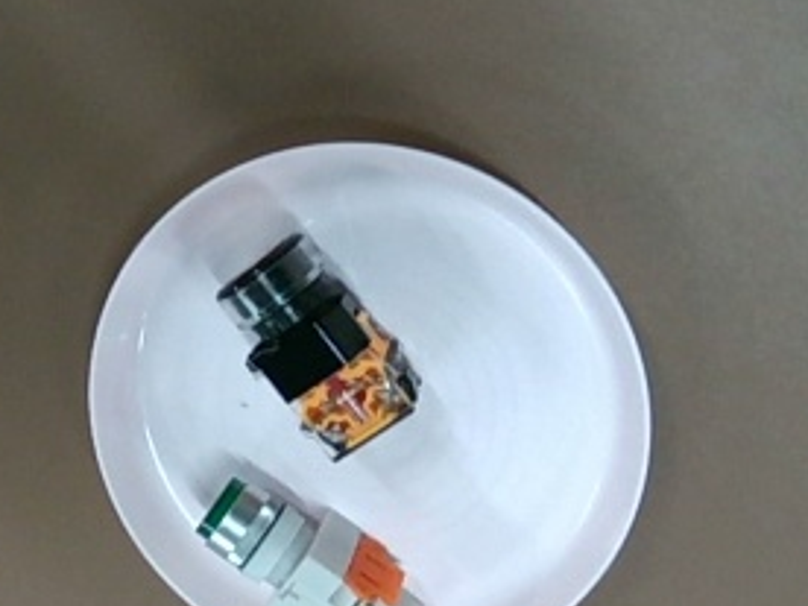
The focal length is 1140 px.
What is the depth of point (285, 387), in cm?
35.7
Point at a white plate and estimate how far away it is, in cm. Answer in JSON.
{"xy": [502, 493], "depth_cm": 38.0}
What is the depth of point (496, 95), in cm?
35.0
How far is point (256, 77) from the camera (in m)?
0.36
